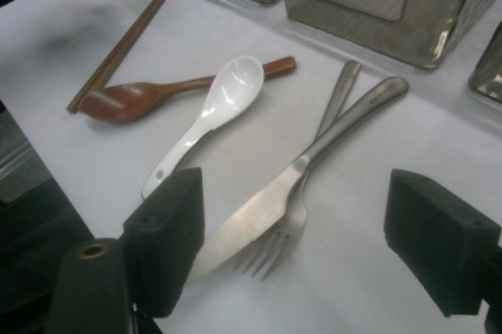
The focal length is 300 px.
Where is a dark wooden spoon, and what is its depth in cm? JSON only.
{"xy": [119, 103], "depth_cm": 24.5}
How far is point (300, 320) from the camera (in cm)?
16.1
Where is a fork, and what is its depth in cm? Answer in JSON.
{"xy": [272, 247], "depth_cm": 17.9}
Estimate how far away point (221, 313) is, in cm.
16.8
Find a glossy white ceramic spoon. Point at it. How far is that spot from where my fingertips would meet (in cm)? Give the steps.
Where the fingertips would meet: pixel (291, 185), depth ≈ 11.2 cm
Glossy white ceramic spoon: pixel (236, 86), depth ≈ 23.6 cm
Forward = object depth - fingertip depth = 23.6 - 11.2 = 12.4 cm
Right of the fingertips ≈ -3.3 cm
Down from the fingertips ≈ -6.9 cm
Distance = sqrt(forward^2 + right^2 + down^2) = sqrt(12.4^2 + (-3.3)^2 + (-6.9)^2) = 14.6 cm
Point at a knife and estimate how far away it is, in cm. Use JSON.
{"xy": [260, 212], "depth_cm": 18.1}
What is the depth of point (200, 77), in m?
0.271
